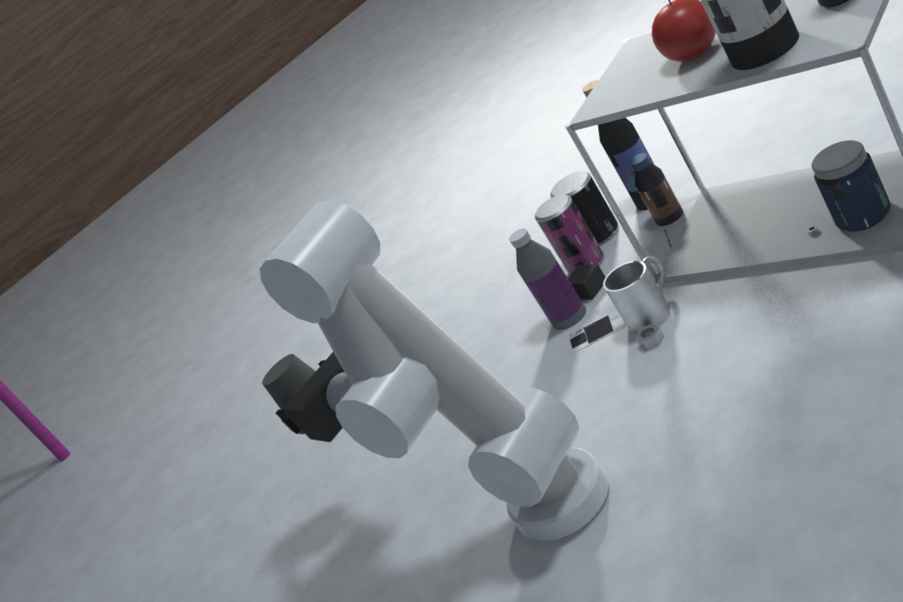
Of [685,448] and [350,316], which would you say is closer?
[350,316]

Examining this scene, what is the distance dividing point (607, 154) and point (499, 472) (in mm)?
706

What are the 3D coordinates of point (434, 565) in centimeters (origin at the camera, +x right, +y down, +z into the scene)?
(-2.2, 33.9, 143.6)

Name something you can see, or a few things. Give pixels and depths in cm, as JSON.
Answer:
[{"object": "jar", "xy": [850, 186], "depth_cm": 144.8}]

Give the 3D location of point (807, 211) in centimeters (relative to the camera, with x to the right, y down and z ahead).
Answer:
(50.5, -12.8, 159.2)

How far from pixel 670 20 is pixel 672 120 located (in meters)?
0.642

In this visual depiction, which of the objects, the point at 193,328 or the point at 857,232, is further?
the point at 193,328

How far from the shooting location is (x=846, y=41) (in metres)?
1.298

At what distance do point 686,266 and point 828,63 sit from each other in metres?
0.424

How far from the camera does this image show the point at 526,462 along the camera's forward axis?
1.288m

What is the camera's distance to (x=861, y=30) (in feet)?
4.266

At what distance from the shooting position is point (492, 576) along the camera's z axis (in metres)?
1.361

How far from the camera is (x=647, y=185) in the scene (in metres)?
1.755

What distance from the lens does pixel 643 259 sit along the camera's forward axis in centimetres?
160.5

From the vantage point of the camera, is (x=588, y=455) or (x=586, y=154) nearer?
(x=588, y=455)

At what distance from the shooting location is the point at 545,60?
2.705m

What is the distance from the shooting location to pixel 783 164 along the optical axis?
1748 millimetres

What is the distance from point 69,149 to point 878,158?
115.93 inches
